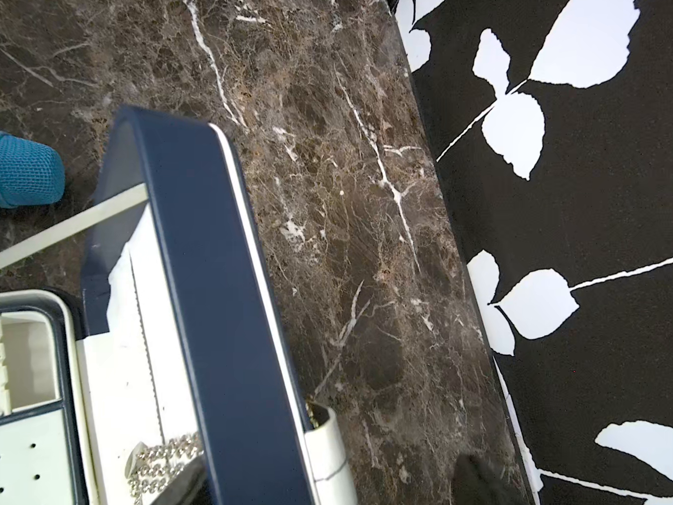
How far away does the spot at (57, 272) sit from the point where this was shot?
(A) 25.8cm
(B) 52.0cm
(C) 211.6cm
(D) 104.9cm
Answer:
A
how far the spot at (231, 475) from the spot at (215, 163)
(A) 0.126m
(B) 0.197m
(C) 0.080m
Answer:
C
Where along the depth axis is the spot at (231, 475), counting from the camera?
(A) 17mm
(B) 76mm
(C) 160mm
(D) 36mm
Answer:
B
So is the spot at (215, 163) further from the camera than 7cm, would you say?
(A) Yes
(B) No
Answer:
A
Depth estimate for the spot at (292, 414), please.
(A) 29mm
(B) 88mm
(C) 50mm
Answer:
B
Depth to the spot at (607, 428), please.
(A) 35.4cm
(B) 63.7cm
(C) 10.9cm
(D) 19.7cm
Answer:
A
